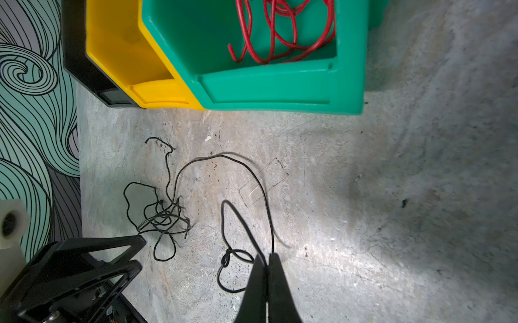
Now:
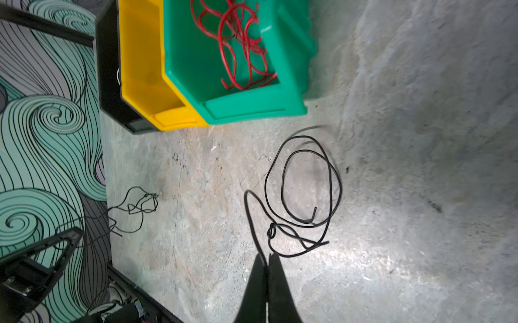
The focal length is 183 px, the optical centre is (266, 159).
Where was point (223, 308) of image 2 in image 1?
out of view
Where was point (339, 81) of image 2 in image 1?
[412, 70]
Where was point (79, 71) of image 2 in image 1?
[53, 21]
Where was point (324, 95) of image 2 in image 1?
[383, 88]
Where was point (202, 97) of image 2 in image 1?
[198, 68]
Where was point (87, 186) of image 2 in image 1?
[57, 159]
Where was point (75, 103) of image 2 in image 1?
[45, 59]
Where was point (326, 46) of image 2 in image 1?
[397, 12]
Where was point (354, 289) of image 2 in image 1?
out of view
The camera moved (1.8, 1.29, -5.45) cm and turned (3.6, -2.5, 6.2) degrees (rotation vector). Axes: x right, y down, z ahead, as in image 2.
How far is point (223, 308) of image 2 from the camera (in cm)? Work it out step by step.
Match in image 1: out of view, so can't triangulate
Depth: about 26.3 cm
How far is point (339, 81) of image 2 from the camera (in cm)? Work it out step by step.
Match in image 1: (412, 70)
Lens distortion: small, but non-square pixels can throw off triangulation
Depth: about 15.5 cm
